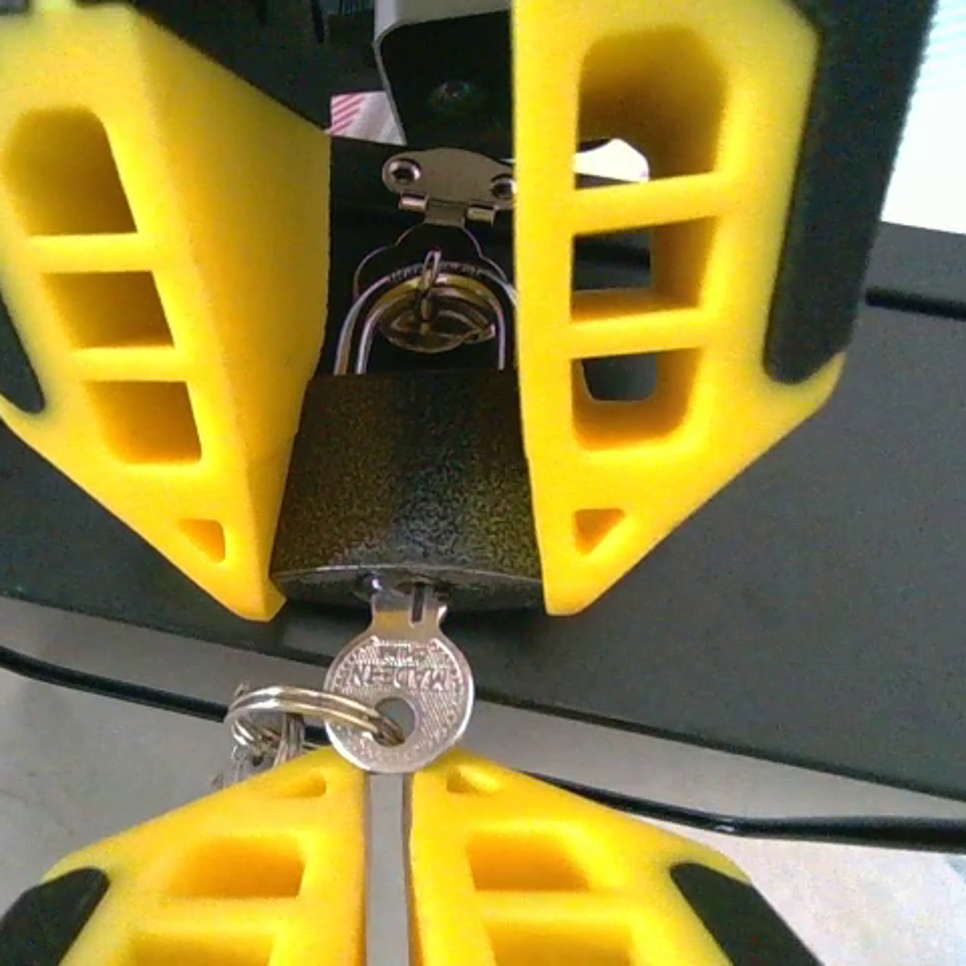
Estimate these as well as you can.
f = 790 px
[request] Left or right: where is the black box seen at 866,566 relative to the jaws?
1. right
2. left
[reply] 1
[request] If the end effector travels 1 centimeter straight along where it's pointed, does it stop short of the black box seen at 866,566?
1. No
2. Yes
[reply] 2
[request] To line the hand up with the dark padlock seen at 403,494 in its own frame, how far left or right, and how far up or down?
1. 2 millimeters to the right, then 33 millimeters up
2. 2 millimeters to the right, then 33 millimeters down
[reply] 1
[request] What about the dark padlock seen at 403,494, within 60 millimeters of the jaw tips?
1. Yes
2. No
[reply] 1
